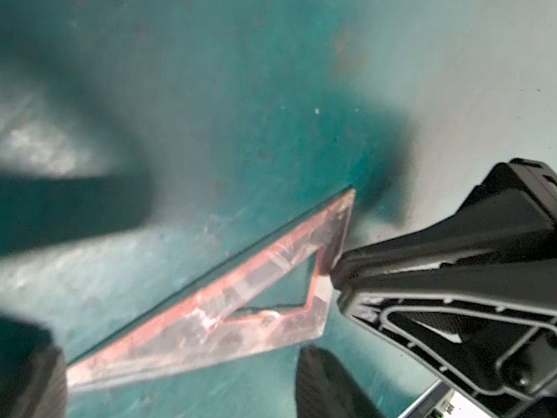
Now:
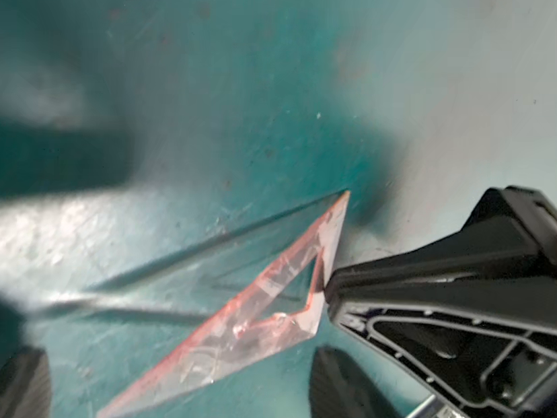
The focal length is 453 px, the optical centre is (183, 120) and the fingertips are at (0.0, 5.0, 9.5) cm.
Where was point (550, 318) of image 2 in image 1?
out of view
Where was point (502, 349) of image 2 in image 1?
[522, 334]
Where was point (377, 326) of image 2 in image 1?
[392, 316]
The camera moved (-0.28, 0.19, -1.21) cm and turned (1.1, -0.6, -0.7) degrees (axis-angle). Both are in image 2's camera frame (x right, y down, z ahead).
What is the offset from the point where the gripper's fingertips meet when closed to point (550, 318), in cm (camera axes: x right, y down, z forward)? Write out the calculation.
Match in image 1: out of view, so can't triangulate
Estimated depth ≈ 15.4 cm
Right of the camera ≈ 12.5 cm
Down from the camera ≈ 6.3 cm
Offset = (right, down, depth) - fingertips = (12.5, 6.3, 15.4) - (0.0, 5.0, 9.5) = (12.5, 1.3, 5.9) cm
Between the fingers? no
